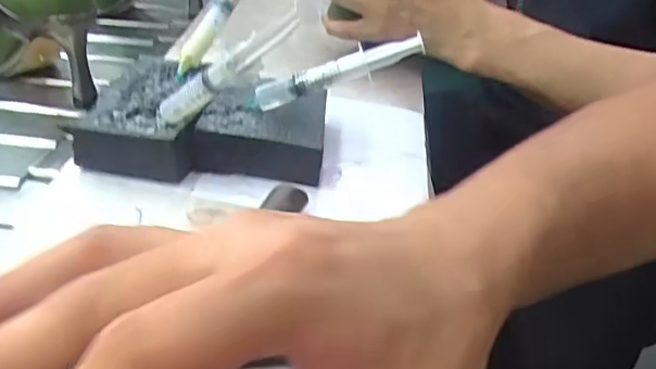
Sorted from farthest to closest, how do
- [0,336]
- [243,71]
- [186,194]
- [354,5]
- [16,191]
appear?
[354,5] > [16,191] > [186,194] > [243,71] > [0,336]

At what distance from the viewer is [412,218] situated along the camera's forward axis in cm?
21.4

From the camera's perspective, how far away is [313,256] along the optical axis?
158mm

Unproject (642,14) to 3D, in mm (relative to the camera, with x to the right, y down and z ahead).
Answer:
(303, -164, 587)

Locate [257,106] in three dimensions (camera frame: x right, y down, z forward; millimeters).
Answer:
(-50, -55, 432)

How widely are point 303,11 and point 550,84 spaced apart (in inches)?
14.76

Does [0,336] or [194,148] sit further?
[194,148]

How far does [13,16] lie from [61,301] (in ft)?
1.677

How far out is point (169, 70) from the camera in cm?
48.4

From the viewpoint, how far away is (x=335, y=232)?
0.171m

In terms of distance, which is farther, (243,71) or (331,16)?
(331,16)

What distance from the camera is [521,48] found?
524 mm

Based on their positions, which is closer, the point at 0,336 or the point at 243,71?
the point at 0,336

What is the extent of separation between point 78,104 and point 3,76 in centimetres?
10.2

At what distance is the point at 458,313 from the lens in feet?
0.594

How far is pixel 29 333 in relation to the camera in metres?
0.153

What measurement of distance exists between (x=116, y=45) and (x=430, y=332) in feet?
2.355

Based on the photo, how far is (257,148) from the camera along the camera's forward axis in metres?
0.405

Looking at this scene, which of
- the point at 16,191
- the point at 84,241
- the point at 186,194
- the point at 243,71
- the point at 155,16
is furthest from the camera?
the point at 155,16

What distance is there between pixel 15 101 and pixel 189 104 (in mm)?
345

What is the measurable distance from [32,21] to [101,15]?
31.3cm

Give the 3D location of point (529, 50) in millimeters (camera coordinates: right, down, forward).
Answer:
(173, -115, 522)

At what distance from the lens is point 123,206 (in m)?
0.396
